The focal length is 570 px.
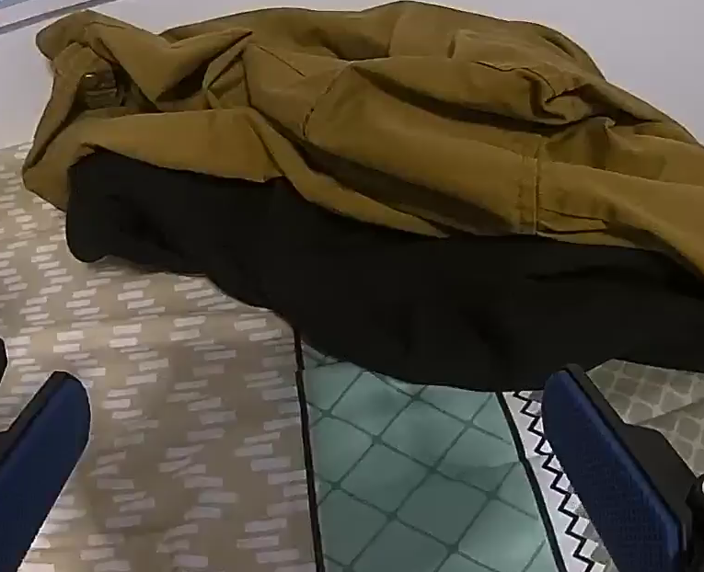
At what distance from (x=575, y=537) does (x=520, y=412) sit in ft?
0.185

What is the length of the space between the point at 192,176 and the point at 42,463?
19.8 centimetres

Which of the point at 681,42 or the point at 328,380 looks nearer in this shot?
the point at 328,380

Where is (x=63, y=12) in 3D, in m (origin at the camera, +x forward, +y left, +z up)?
(0.343, 0.208, 0.194)

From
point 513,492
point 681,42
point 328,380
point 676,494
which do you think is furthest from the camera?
point 681,42

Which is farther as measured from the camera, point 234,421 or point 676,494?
point 234,421

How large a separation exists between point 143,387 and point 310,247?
0.322 feet

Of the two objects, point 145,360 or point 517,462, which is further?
point 145,360

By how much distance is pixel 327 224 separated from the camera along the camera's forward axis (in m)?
0.251

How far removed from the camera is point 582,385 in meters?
0.106

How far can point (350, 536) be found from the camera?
184mm

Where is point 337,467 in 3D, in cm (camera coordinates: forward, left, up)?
(20.6, 0.5, -6.8)

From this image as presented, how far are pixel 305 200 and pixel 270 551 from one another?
150mm

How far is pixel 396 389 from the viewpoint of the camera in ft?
0.758

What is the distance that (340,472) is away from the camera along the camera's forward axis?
20.4 cm

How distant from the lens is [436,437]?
0.695 feet

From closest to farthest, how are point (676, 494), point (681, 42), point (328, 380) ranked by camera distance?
point (676, 494), point (328, 380), point (681, 42)

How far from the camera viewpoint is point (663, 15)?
0.425 m

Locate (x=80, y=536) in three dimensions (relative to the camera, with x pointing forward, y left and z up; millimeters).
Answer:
(183, 99, -97)

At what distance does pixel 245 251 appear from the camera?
26.4 cm

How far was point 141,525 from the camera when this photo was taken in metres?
0.189

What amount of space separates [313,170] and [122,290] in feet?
0.419

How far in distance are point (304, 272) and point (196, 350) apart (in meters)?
0.064
